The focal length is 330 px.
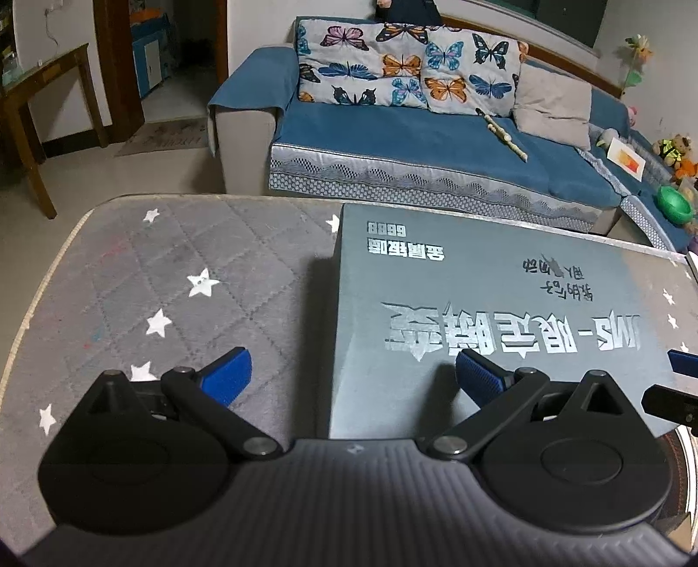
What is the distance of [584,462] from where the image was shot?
45 mm

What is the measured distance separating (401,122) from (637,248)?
1032 millimetres

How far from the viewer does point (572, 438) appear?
5.4 cm

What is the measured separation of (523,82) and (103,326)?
1937 mm

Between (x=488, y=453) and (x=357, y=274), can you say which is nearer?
(x=488, y=453)

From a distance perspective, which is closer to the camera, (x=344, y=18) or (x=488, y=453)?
(x=488, y=453)

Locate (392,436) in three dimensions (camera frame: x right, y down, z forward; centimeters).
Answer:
(1.5, 7.4, 13.1)

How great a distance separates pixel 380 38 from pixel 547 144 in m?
0.99

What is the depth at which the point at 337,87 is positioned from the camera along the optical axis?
125.6cm

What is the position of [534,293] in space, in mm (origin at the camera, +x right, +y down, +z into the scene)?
(119, 15, 197)

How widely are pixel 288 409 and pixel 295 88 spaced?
1343mm

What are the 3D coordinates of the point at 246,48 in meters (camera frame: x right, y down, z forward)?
(-0.593, -1.191, 1.374)

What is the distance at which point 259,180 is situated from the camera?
3.575ft

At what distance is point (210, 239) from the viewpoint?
0.29 meters

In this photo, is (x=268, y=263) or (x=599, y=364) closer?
(x=599, y=364)

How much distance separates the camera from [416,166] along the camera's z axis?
1038 mm

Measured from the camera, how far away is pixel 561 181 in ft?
3.84

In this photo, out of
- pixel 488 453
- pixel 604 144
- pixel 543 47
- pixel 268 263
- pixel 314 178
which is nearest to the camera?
pixel 488 453

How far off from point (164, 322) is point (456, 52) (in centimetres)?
164.2

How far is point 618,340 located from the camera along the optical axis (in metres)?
0.18

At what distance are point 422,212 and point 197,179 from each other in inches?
59.10

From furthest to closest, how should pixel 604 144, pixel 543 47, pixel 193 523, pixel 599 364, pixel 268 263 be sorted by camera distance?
pixel 543 47 > pixel 604 144 > pixel 268 263 > pixel 599 364 > pixel 193 523

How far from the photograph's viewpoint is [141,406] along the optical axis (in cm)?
6.5
